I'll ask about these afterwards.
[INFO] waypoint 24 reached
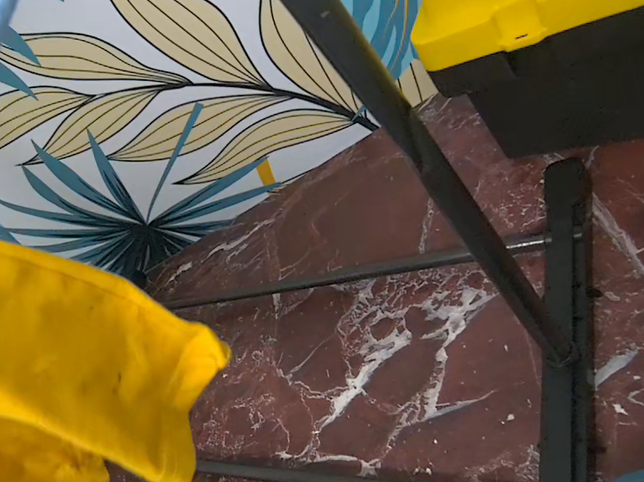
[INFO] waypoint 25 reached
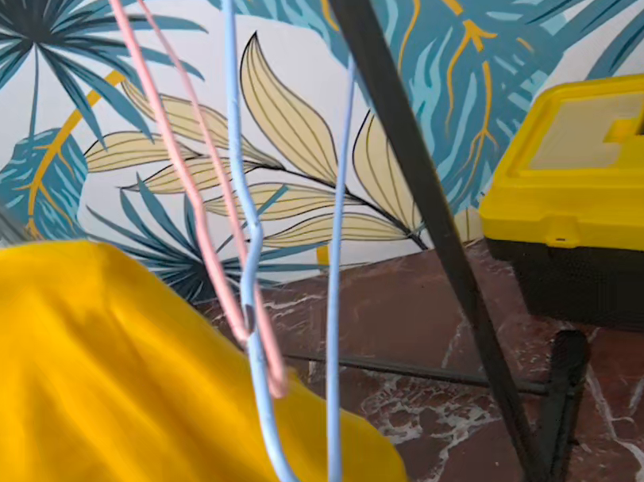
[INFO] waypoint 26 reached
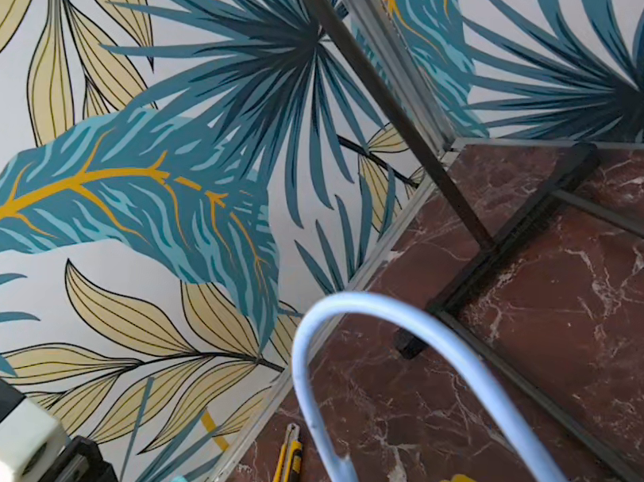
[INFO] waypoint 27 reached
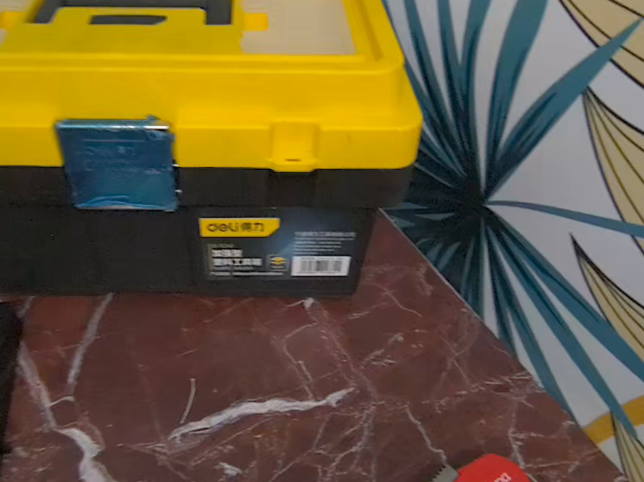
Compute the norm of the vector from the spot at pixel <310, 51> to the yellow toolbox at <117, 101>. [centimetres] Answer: I get 11.7 centimetres.
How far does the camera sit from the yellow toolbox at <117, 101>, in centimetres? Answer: Depth: 30.1 centimetres.
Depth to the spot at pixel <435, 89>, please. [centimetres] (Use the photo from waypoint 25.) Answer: 66.6 centimetres, roughly.
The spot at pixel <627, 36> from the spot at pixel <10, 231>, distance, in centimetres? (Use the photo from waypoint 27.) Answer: I get 39.3 centimetres.
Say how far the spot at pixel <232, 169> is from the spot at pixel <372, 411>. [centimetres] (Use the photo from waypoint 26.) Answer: That's roughly 35.8 centimetres.
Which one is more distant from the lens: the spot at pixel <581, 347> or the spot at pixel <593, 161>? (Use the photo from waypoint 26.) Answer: Probably the spot at pixel <593, 161>.
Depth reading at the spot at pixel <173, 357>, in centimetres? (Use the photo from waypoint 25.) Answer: The spot at pixel <173, 357> sits about 20.7 centimetres away.
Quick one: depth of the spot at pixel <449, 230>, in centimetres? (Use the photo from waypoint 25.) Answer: The spot at pixel <449, 230> sits about 31.6 centimetres away.
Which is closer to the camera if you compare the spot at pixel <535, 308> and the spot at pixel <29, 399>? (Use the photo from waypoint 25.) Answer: The spot at pixel <29, 399> is in front.
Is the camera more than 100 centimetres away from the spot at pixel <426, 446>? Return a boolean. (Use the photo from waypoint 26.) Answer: false
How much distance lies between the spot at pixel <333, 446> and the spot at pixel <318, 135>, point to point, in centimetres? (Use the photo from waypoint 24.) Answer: Approximately 36.9 centimetres.
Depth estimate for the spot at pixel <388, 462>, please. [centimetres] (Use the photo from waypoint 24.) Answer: The depth is 42.4 centimetres.
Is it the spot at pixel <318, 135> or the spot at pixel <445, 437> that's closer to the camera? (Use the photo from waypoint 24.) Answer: The spot at pixel <445, 437> is in front.
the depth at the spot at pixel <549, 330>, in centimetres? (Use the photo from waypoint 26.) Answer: Roughly 60.4 centimetres.
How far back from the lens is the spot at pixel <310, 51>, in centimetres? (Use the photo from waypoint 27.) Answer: Close to 33.4 centimetres.
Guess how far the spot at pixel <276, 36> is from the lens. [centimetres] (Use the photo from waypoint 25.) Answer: Around 65.5 centimetres.
